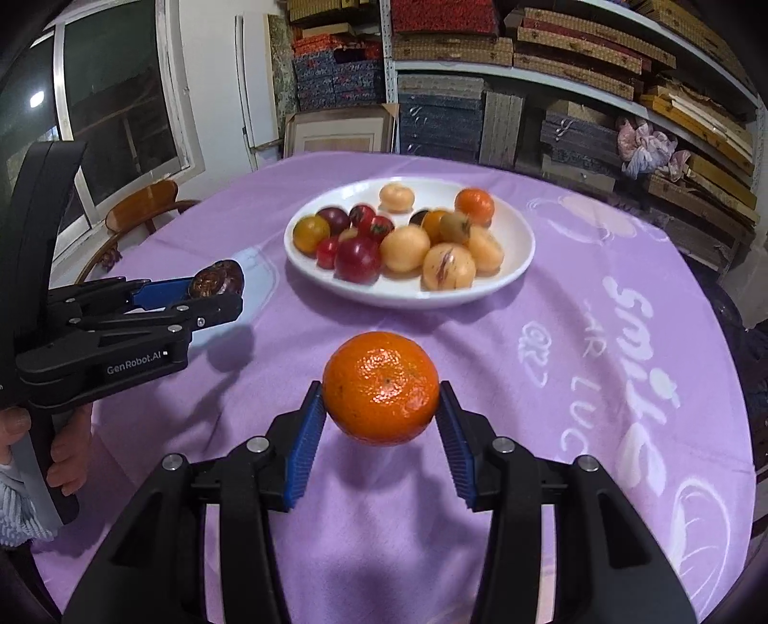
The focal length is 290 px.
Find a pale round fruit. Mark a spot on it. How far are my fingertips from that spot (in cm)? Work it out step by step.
Where the fingertips would meet: at (382, 397), depth ≈ 12.9 cm
Pale round fruit: at (403, 250), depth ≈ 24.4 cm
Forward = object depth − fingertip depth = 24.4 − 12.9 = 11.5 cm
Right of the fingertips ≈ 1.9 cm
Down from the fingertips ≈ -9.2 cm
Total distance = √(forward² + right² + down²) = √(11.5² + 1.9² + (-9.2)²) = 14.8 cm
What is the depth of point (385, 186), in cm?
35.2
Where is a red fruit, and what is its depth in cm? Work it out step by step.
Pixel: (358, 258)
Opposite edges: (336, 255), (380, 263)
Size in pixels = √((380 − 336)² + (263 − 255)²) = 45 px
Physical size ≈ 3.8 cm
Depth = focal length × physical size / size in pixels = 290 × 3.8 / 45 = 24.5 cm
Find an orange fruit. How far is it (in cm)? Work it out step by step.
Pixel: (379, 380)
Opposite edges: (322, 388), (438, 388)
Size in pixels = 438 − 322 = 116 px
Physical size ≈ 4.4 cm
Depth = focal length × physical size / size in pixels = 290 × 4.4 / 116 = 11.0 cm
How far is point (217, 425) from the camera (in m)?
0.173
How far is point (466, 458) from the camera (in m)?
0.071
